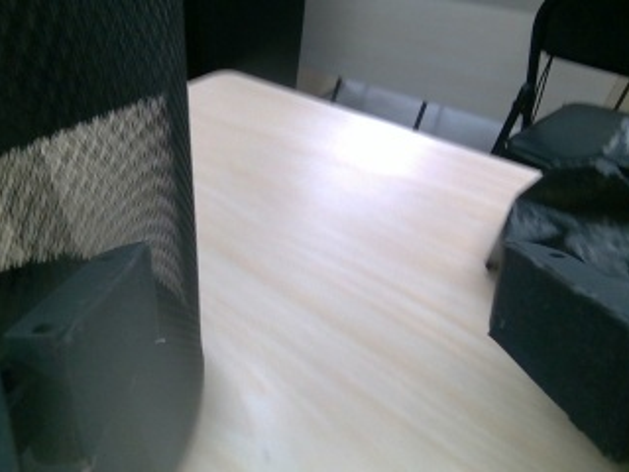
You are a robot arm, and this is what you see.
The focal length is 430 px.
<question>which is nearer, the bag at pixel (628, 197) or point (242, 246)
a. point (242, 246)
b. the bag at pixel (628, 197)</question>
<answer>b</answer>
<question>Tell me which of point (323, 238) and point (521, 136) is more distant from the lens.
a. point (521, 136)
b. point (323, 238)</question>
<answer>a</answer>
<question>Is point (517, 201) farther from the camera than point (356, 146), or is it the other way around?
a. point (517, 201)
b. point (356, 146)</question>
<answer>b</answer>
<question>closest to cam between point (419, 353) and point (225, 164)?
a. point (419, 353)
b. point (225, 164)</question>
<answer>a</answer>
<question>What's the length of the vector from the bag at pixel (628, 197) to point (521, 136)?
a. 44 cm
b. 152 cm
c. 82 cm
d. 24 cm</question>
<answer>c</answer>
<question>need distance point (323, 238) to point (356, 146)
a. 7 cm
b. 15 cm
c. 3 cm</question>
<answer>b</answer>
